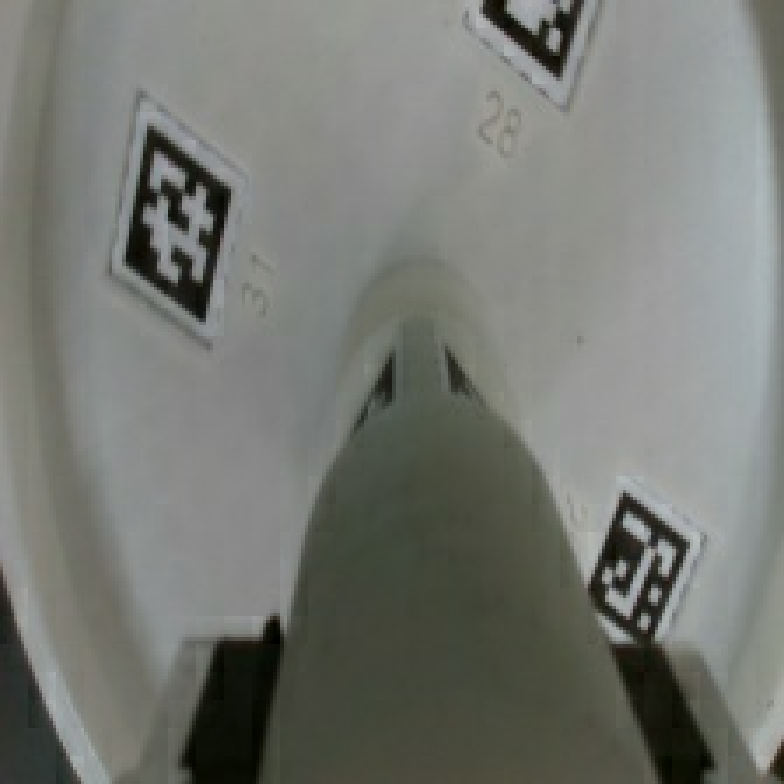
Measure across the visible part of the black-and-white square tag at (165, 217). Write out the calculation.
Physical size ≈ 2.6 cm
Endpoints: (120, 210), (234, 230)
Apparent size = √((234 - 120)² + (230 - 210)²) = 116 px
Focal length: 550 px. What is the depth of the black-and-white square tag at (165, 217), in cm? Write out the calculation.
Depth = focal length · physical size / apparent size = 550 · 2.6 / 116 = 12.3 cm
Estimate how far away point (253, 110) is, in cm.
12.3
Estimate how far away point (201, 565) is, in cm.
14.4
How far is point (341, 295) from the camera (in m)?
0.131
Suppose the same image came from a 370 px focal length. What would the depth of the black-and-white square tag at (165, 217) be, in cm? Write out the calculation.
Depth = focal length · physical size / apparent size = 370 · 2.6 / 116 = 8.3 cm
